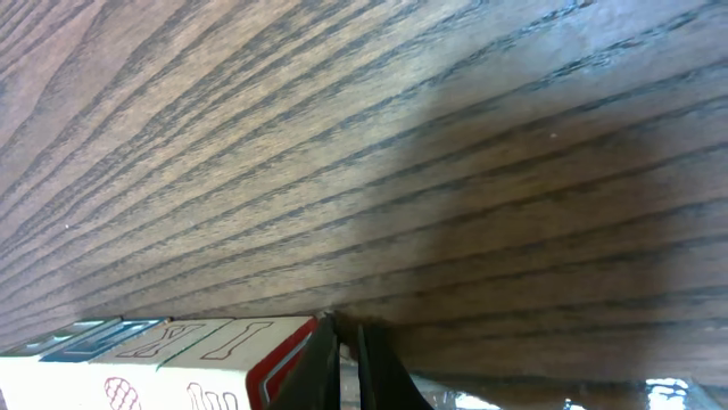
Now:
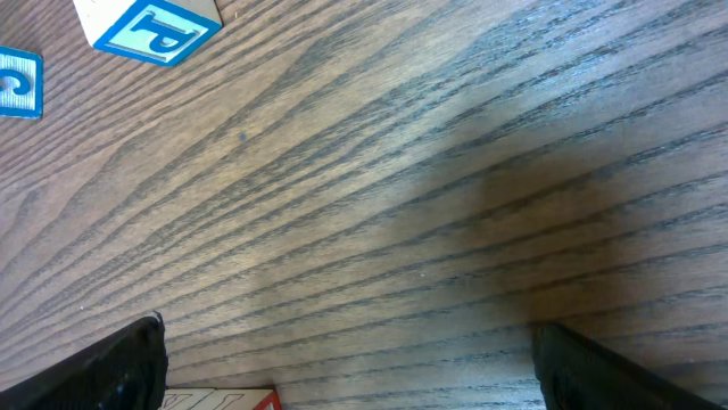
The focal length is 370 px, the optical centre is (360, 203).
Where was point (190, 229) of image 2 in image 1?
[200, 107]
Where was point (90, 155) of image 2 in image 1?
[66, 22]
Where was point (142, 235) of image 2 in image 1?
[137, 123]
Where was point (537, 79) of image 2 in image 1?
out of view
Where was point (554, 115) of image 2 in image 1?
out of view
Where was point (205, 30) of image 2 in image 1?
out of view
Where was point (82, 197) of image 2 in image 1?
[60, 82]
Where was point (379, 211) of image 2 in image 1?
[486, 42]
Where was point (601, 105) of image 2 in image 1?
out of view
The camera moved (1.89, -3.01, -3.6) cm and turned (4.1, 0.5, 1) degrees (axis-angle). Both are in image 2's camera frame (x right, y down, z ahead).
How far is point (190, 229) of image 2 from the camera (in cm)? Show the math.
In image 1: (200, 107)
Lens distortion: small
With the camera's turn undone = (200, 107) rotated by (-4.1, -0.5, -1) degrees = (197, 137)
Shift in y = 137 - 229 = -92 px
Pixels from centre = 137 - 203 = -66 px
Depth = (focal length * move down - pixels from centre * move ahead) / shift = (370 * (-3.01) - (-66) * (-3.6)) / (-92) = (-1113.7 - 237.6) / (-92) = -1351.3 / (-92) = 14.7 cm
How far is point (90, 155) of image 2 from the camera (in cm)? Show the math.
In image 1: (66, 22)
Lens distortion: small
With the camera's turn undone = (66, 22) rotated by (-4.1, -0.5, -1) degrees = (67, 58)
Shift in y = 58 - 155 = -97 px
Pixels from centre = 58 - 203 = -145 px
Depth = (focal length * move down - pixels from centre * move ahead) / shift = (370 * (-3.01) - (-145) * (-3.6)) / (-97) = (-1113.7 - 522) / (-97) = -1635.7 / (-97) = 16.9 cm
